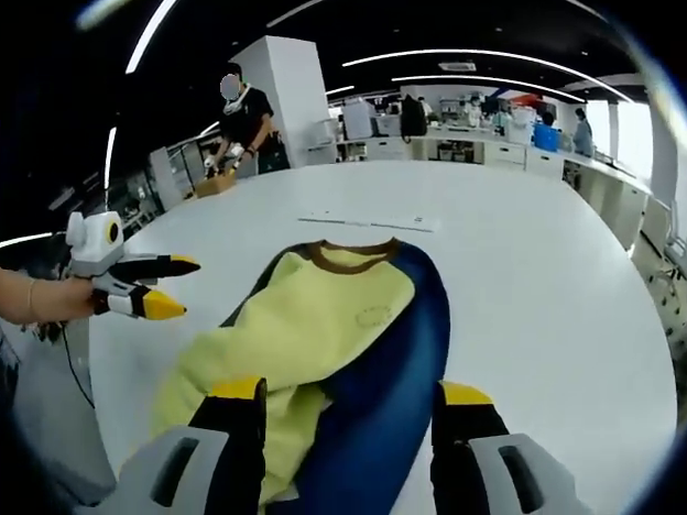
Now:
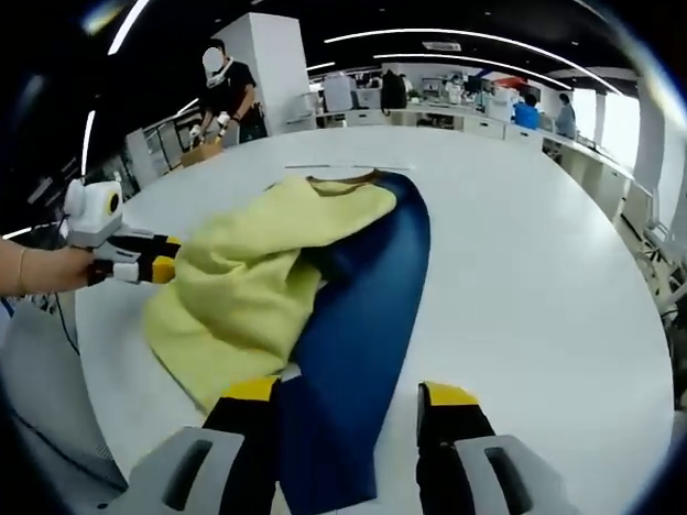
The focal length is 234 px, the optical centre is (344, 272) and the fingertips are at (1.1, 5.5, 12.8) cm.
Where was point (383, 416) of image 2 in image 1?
out of view
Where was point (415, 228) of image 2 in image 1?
[433, 327]
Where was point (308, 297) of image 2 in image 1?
[310, 426]
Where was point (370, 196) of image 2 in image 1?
[386, 283]
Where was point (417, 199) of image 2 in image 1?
[437, 287]
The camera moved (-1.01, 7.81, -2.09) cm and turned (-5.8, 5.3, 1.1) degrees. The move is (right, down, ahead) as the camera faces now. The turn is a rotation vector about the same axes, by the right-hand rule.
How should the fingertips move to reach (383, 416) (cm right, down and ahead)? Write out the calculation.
Same point in image 1: out of view, so can't triangulate
Depth by eye: about 11.0 cm
Right of the camera: about 2.1 cm
Down from the camera: about 7.9 cm
Offset = (right, down, depth) - fingertips = (2.1, 7.9, 11.0) - (1.1, 5.5, 12.8) = (1.0, 2.4, -1.8) cm
Is that point where the fingertips would close? no
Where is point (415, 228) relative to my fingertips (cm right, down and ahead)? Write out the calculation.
Same point in image 1: (433, 327)
Lens distortion: too large to triangulate
Depth by eye: about 21.9 cm
Right of the camera: about 6.9 cm
Down from the camera: about -4.4 cm
Offset = (right, down, depth) - fingertips = (6.9, -4.4, 21.9) - (1.1, 5.5, 12.8) = (5.8, -9.9, 9.1) cm
Is that point where the fingertips would close? no
